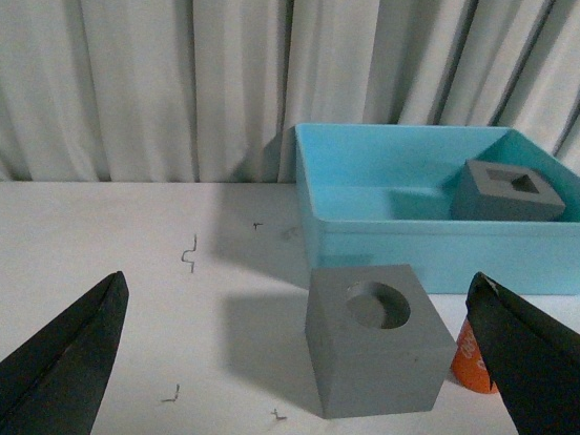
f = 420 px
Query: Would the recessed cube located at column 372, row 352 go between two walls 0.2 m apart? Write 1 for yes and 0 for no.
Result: 1
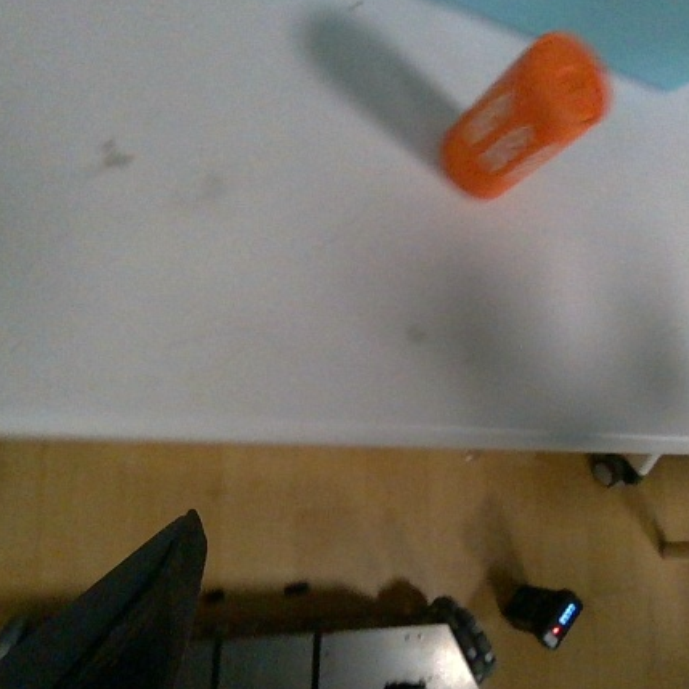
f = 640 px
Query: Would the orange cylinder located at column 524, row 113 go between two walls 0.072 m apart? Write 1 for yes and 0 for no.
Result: 1
